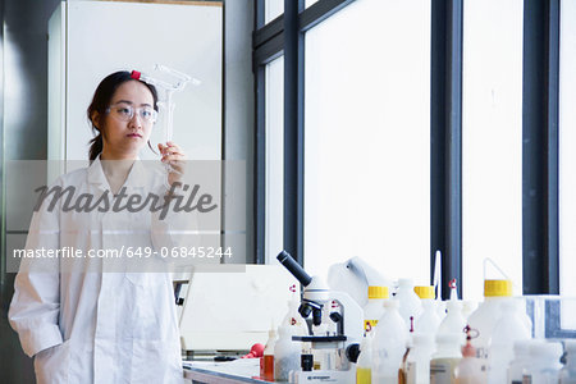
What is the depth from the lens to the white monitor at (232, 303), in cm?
455.9
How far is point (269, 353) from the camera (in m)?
3.680
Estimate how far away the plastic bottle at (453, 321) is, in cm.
314.0
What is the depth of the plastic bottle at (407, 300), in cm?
338.1
